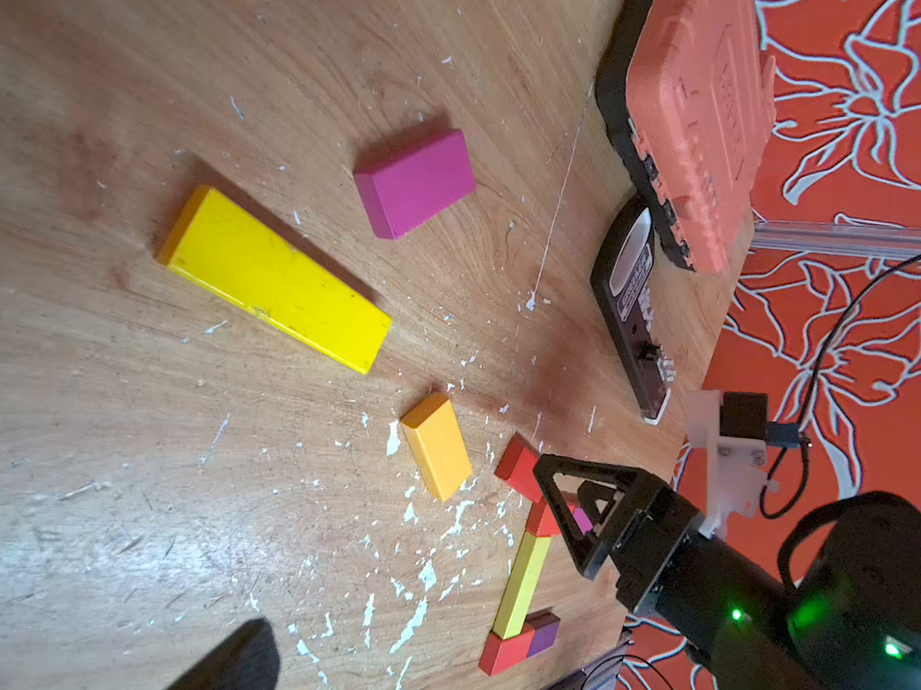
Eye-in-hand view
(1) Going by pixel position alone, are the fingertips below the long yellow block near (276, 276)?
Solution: yes
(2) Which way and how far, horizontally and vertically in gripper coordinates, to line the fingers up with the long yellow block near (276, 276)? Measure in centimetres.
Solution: left: 8.4 cm / up: 4.5 cm
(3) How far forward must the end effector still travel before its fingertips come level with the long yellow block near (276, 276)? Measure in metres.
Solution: 0.111 m
